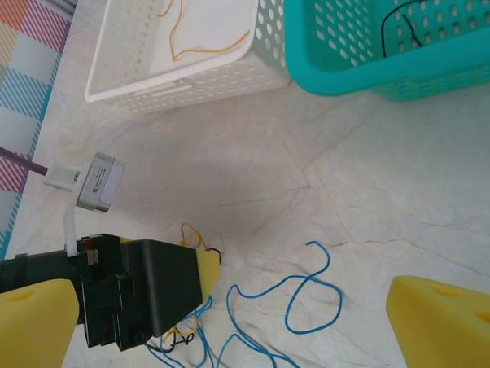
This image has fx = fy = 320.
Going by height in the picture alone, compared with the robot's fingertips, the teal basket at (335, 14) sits higher.
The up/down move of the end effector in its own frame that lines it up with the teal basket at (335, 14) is 7.4cm up.
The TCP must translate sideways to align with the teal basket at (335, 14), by 7.4cm right.
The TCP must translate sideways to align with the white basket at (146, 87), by 8.1cm left.
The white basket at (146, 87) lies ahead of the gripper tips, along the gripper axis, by 25.5cm.
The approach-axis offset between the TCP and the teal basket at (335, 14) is 17.8cm.
